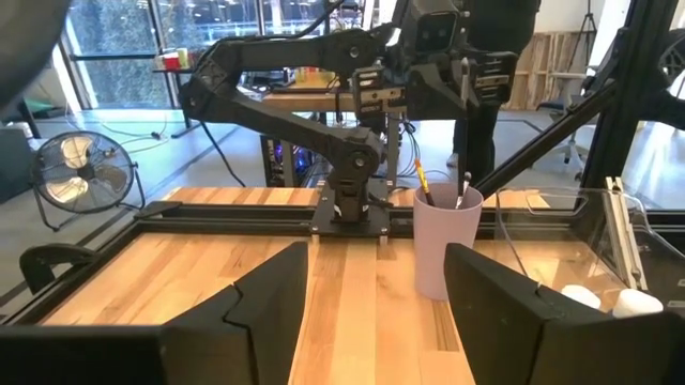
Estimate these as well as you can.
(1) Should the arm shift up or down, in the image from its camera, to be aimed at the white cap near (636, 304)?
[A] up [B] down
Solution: B
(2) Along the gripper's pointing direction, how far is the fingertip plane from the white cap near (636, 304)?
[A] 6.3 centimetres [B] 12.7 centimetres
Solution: B
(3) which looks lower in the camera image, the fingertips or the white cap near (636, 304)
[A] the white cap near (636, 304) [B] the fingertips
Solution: A
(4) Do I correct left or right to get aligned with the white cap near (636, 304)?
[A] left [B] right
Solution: B
